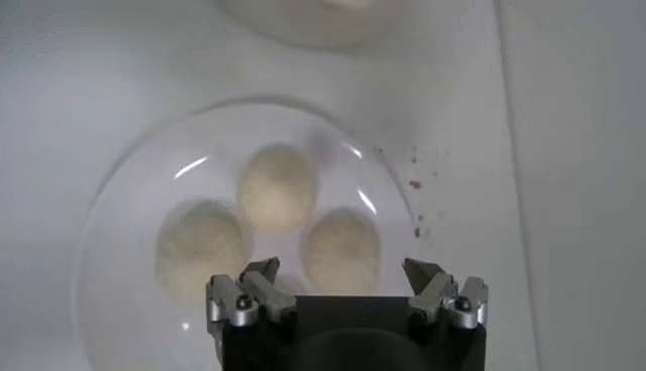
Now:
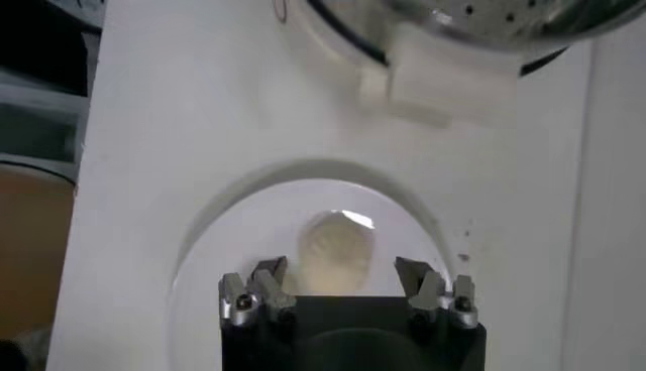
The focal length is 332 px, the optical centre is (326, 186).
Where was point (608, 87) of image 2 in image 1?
[529, 21]
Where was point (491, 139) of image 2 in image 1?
[426, 69]
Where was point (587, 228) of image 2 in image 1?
[533, 153]
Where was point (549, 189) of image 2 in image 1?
[490, 115]
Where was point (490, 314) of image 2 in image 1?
[448, 243]
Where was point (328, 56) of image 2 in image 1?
out of view
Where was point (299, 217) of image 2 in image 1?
[234, 147]
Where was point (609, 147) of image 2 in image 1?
[539, 75]
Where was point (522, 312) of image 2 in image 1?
[481, 240]
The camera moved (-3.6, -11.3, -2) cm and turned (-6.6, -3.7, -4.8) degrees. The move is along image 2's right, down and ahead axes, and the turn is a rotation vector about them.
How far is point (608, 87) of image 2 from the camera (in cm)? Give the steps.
In image 1: (529, 21)
Lens distortion: small
With the camera's turn undone = (529, 21) rotated by (6.6, 3.7, 4.8) degrees = (591, -18)
Disparity in y = -18 - 87 = -105 px
Pixels from centre = -18 - 186 = -204 px
Depth = (focal length · move down - pixels from centre · move ahead) / disparity = (332 · (-11.3) - (-204) · (-2)) / (-105) = (-3751.6 - 408) / (-105) = -4159.6 / (-105) = 39.6 cm
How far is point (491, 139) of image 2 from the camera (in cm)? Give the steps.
In image 1: (426, 69)
Lens distortion: small
With the camera's turn undone = (426, 69) rotated by (6.6, 3.7, 4.8) degrees = (467, 31)
Disparity in y = 31 - 139 = -108 px
Pixels from centre = 31 - 186 = -155 px
Depth = (focal length · move down - pixels from centre · move ahead) / disparity = (332 · (-11.3) - (-155) · (-2)) / (-108) = (-3751.6 - 310) / (-108) = -4061.6 / (-108) = 37.6 cm
